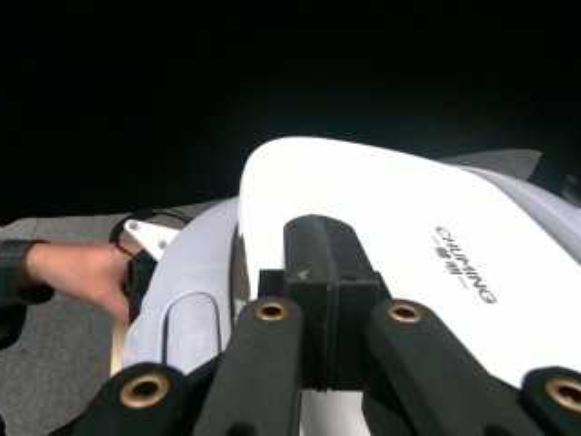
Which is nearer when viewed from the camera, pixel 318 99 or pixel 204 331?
pixel 204 331

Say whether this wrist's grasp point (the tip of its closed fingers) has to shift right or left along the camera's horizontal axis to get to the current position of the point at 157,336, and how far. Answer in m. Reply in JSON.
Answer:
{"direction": "left", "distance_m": 0.056}

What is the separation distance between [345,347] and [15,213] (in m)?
1.429

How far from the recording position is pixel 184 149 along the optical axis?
1.148 m

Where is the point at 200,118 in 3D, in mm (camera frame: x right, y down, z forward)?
(-252, -277, 1094)

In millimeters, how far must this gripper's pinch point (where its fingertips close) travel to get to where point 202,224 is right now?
98

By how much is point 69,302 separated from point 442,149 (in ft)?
4.558

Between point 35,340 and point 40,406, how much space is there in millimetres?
217

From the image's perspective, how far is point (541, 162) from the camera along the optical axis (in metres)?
1.502

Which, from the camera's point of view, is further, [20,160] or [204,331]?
[20,160]

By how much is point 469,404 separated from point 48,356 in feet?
4.614

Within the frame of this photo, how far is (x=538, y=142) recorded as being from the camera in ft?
4.901

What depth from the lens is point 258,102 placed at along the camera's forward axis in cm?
109.8

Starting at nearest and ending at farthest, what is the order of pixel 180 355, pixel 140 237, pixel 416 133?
pixel 180 355, pixel 140 237, pixel 416 133

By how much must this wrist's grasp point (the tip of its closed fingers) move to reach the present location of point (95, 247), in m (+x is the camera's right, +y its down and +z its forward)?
(-0.207, 0.025, 0.289)

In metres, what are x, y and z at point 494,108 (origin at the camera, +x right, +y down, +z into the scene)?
(0.687, -0.371, 1.350)

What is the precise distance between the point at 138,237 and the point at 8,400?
112.1cm

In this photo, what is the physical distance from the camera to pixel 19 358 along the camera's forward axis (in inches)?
45.55

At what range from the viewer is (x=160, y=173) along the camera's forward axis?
1.189 meters

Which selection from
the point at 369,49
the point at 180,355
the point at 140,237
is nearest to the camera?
the point at 180,355

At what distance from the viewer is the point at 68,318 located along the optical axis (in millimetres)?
1257

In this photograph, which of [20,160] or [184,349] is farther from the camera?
[20,160]

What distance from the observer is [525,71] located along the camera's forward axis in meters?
1.276

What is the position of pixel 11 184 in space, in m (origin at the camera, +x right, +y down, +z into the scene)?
(-0.829, -0.100, 1.135)

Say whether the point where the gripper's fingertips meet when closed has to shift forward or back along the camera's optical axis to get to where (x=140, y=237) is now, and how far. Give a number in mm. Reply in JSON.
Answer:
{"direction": "forward", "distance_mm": 219}

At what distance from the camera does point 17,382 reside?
1.111 metres

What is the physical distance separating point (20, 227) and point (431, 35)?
1462 mm
